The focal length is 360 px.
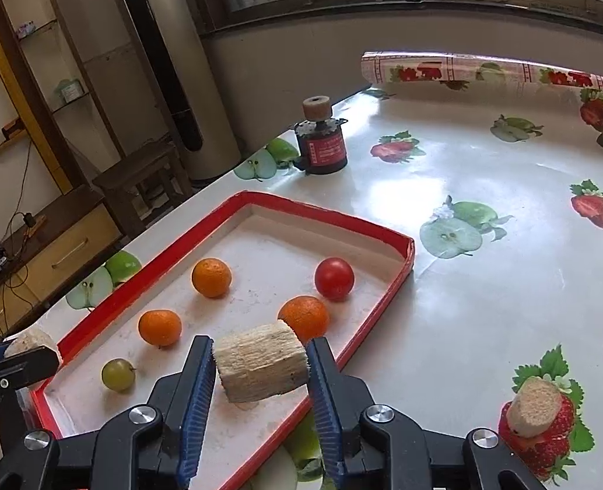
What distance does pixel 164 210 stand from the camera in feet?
5.98

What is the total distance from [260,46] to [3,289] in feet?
5.90

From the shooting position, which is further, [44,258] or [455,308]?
[44,258]

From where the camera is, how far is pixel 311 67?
5.333 ft

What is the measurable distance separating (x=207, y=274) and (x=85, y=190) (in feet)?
6.09

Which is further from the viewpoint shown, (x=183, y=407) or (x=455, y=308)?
(x=455, y=308)

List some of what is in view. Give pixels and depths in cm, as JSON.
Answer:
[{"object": "glossy tablecloth", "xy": [511, 214], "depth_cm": 31.6}]

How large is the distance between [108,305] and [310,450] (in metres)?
0.22

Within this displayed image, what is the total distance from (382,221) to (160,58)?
5.850 ft

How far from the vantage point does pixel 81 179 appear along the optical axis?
1.76 m

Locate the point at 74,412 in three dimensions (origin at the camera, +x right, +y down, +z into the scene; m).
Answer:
(-0.187, 0.142, 0.234)

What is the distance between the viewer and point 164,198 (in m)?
1.93

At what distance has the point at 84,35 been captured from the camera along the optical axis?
4.932ft

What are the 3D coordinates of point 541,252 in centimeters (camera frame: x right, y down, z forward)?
(21.8, 0.5, 27.2)

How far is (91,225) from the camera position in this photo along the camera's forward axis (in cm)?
158.1

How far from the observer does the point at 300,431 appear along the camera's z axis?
209 millimetres

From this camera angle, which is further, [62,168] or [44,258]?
[62,168]

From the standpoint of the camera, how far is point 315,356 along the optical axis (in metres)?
0.11
